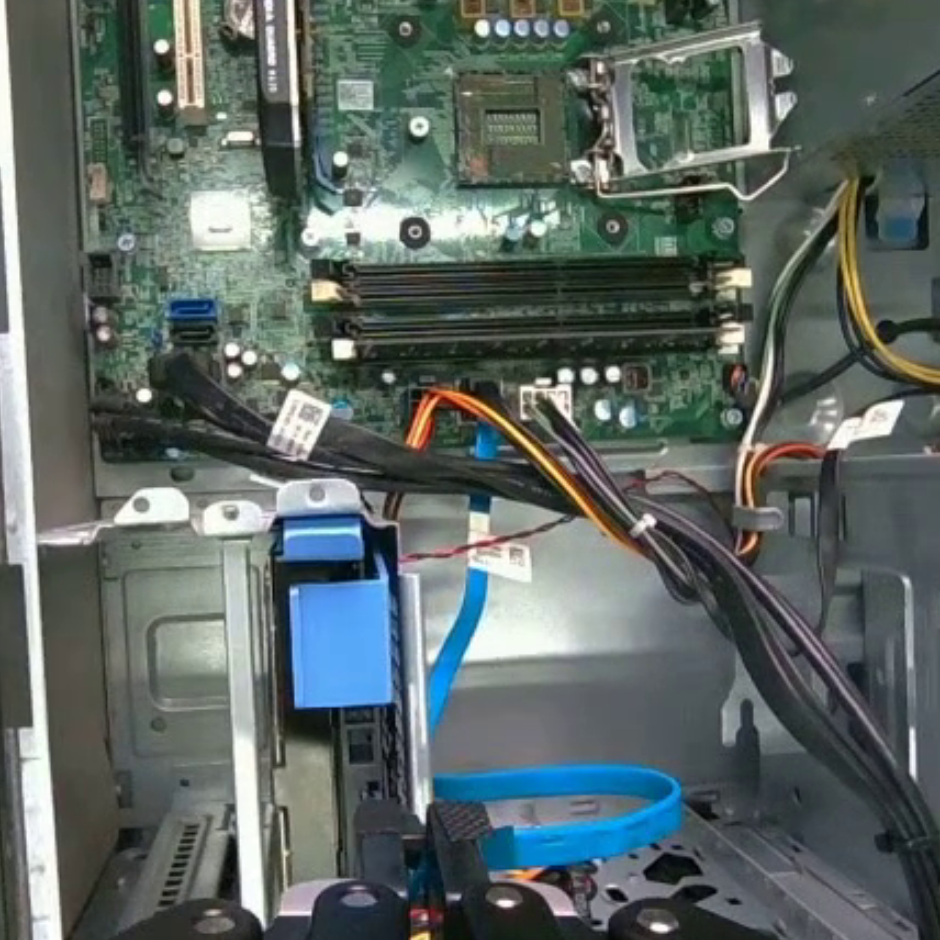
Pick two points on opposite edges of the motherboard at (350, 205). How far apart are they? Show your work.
Real size: about 24.4 cm
Edges: (84, 205), (736, 205)
Size in the image = 736 - 84 = 652 px
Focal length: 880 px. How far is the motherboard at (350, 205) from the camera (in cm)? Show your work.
Distance = focal length * real size / size in the image = 880 * 24.4 / 652 = 32.9 cm
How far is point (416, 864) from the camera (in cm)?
14.9
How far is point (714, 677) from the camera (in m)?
0.35
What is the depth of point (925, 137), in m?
0.28
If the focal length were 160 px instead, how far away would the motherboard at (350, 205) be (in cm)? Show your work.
Distance = focal length * real size / size in the image = 160 * 24.4 / 652 = 6.0 cm
